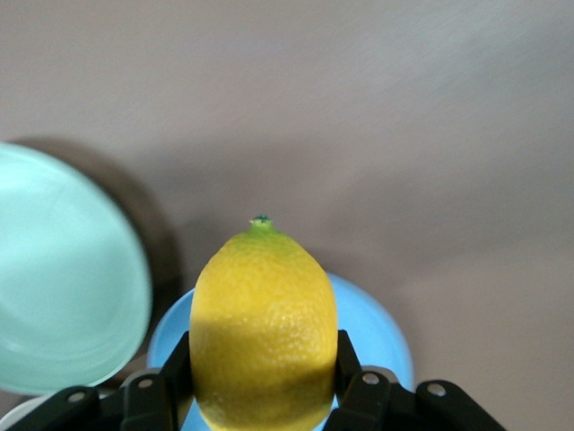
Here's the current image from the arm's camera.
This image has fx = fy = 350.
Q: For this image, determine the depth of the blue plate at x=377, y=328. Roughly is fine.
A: approximately 253 mm
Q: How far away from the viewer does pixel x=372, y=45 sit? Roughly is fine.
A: approximately 216 mm
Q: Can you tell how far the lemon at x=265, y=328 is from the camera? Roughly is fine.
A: approximately 113 mm
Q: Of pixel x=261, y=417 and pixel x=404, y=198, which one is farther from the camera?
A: pixel x=404, y=198
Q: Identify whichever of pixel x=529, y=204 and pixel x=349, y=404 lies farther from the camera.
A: pixel x=529, y=204
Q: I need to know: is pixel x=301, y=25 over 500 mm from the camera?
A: no
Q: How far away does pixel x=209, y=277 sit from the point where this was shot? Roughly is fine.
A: approximately 127 mm
